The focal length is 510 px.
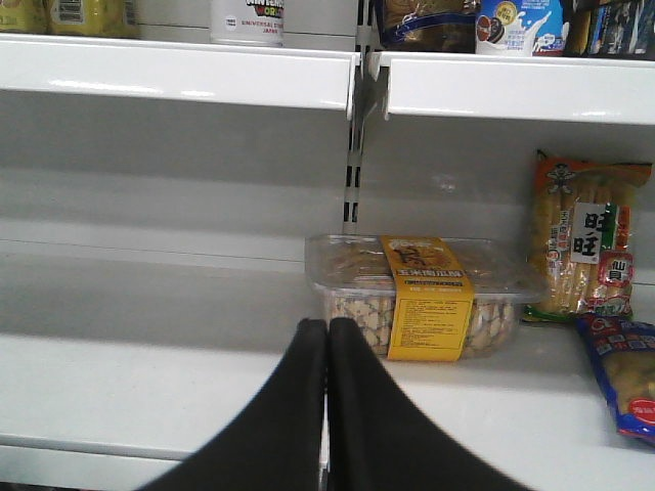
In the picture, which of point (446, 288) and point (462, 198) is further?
point (462, 198)

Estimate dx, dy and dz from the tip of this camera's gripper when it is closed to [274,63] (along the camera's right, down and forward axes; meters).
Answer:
(-0.030, -0.122, 0.162)

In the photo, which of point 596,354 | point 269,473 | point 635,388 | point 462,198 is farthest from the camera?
point 462,198

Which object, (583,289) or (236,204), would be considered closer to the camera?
(583,289)

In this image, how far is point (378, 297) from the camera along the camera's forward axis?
47.6cm

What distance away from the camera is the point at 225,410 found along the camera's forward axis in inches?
17.21

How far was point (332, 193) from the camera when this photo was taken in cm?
66.8

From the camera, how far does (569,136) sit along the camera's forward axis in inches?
24.49

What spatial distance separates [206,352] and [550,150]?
0.47 meters

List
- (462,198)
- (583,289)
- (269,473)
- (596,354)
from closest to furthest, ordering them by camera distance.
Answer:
(269,473) → (596,354) → (583,289) → (462,198)

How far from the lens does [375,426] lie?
74 mm

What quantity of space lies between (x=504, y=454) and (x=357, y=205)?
13.99 inches

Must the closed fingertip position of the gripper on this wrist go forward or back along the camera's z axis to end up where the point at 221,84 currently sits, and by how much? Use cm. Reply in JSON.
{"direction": "forward", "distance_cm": 16.4}

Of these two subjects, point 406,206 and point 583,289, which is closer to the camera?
point 583,289

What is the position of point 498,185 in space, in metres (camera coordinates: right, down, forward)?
(0.218, -0.056, 0.649)

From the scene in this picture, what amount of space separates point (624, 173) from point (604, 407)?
0.28 metres

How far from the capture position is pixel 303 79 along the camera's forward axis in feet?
0.93

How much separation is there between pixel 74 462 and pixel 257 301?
0.905 ft

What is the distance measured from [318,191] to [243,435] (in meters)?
0.60

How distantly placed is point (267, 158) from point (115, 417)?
0.36m

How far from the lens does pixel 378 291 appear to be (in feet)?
1.54

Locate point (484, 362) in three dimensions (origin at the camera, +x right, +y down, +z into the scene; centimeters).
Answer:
(15.9, 13.5, 51.8)

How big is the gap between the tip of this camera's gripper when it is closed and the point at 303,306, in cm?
50.4

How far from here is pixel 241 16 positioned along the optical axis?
335mm

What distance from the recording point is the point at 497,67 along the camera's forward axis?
256mm

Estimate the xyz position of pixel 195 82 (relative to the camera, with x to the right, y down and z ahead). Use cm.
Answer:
(-7.4, -8.3, 28.5)

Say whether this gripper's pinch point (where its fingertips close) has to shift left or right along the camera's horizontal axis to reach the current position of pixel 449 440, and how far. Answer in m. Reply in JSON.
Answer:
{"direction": "right", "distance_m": 0.017}
